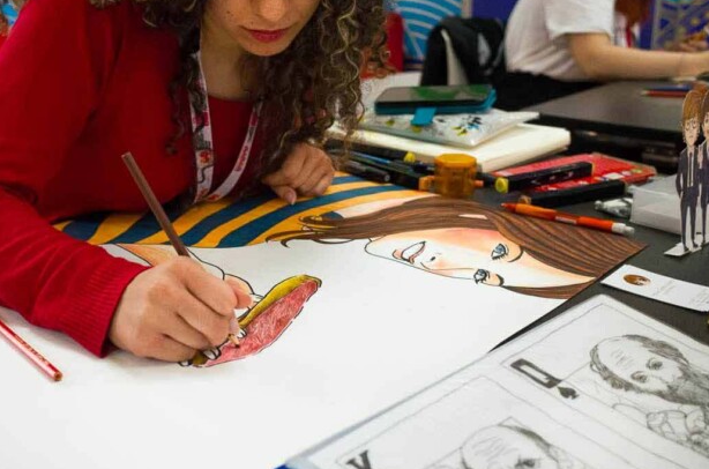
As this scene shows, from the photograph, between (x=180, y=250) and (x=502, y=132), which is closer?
(x=180, y=250)

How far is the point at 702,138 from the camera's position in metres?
0.87

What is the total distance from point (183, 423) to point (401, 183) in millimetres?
631

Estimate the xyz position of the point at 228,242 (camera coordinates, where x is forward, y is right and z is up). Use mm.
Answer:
(858, -148, -9)

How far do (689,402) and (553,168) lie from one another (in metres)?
0.56

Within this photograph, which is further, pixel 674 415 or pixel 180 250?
pixel 180 250

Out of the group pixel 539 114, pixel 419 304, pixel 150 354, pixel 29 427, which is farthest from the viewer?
pixel 539 114

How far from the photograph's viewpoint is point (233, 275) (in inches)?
30.2

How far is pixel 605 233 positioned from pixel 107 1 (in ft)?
2.11

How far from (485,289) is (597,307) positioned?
0.35ft

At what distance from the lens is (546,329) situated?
65cm

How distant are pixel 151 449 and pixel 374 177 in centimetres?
69

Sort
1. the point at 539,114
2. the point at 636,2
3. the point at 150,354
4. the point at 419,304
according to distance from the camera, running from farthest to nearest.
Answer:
the point at 636,2
the point at 539,114
the point at 419,304
the point at 150,354

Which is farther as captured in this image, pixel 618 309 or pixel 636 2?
pixel 636 2

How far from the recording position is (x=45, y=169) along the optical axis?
2.58ft

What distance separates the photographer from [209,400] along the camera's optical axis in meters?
0.55

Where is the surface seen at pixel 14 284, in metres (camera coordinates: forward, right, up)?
(0.65, -0.31, -0.05)

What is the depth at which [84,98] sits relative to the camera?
825 mm

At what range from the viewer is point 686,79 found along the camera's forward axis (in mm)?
1985

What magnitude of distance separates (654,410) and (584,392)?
0.16ft

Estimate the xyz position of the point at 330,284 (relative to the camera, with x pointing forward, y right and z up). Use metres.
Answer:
(0.75, -0.02, -0.05)

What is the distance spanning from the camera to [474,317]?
69 cm

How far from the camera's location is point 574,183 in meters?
1.06
